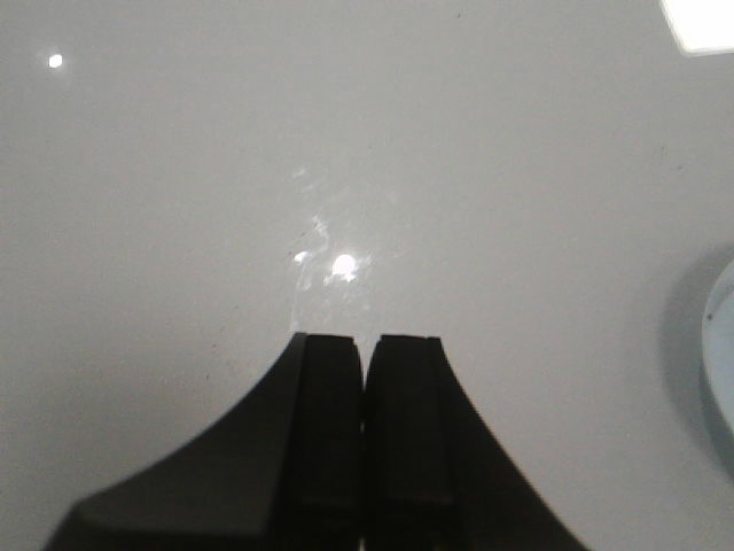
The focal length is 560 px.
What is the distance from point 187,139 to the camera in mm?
469

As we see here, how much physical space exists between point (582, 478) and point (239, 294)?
24.3 cm

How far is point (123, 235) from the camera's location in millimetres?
426

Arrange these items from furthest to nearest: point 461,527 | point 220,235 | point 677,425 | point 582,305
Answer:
point 220,235, point 582,305, point 677,425, point 461,527

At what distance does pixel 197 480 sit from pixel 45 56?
23.04 inches

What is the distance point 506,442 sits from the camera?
0.330 m

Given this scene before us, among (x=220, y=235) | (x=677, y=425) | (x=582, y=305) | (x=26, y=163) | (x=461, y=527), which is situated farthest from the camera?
(x=26, y=163)

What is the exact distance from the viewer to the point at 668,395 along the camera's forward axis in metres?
0.337

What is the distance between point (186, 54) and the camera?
1.709 feet

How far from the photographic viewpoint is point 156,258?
41.3cm

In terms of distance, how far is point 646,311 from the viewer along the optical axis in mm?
364

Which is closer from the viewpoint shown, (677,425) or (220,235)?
(677,425)

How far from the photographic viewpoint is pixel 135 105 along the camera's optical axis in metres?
0.494

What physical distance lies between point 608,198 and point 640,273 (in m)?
0.062

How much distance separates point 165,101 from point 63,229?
14.0 cm

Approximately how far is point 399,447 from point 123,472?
0.316 metres

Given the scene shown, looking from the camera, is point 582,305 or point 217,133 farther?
point 217,133

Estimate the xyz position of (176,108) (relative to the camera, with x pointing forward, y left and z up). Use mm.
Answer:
(488, 166, 122)

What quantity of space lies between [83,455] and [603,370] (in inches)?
12.70

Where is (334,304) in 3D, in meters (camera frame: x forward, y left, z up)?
(0.383, 0.023, -0.037)

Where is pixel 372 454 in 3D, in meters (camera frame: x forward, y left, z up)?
(0.082, -0.001, -0.030)

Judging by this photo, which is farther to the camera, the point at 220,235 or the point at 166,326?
the point at 220,235

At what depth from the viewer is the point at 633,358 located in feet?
1.146
